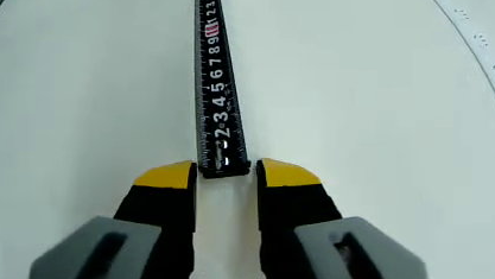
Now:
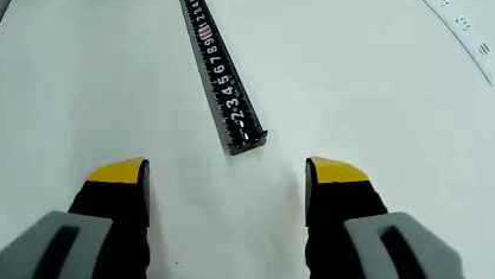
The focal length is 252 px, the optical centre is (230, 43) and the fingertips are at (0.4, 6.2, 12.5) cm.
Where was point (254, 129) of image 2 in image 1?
[237, 155]
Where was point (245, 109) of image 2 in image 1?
[233, 128]
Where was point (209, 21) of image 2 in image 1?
[219, 18]
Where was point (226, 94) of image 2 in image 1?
[216, 105]
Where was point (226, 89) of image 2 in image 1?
[217, 99]
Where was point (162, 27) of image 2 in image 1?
[173, 18]
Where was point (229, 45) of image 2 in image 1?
[235, 49]
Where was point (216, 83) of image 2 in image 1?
[208, 90]
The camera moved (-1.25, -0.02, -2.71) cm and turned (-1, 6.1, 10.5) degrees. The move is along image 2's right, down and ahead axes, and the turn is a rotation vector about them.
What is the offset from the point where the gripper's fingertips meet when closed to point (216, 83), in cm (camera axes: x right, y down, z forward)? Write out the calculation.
In image 1: (208, 90)
Lens distortion: small
With the camera's turn undone = (208, 90) rotated by (1, -6.1, -10.5) degrees = (190, 92)
Shift in x = 190 - 216 = -26 px
Pixels from centre = 190 - 230 = -40 px
Depth = (focal length * move right - pixels from centre * move ahead) / shift = (252 * (-1.25) - (-40) * (-2.71)) / (-26) = (-315 - 108.4) / (-26) = -423.4 / (-26) = 16.3 cm
Right of the camera = (x - centre x) * depth / focal length = (216 - 230) * 16.3 / 252 = -0.9 cm
Down from the camera = (y - centre y) * depth / focal length = (83 - 43) * 16.3 / 252 = 2.6 cm
From the fingertips = (right, down, depth) - fingertips = (-0.9, 2.6, 16.3) - (0.4, 6.2, 12.5) = (-1.3, -3.6, 3.8) cm
Is that point where the fingertips would close? no
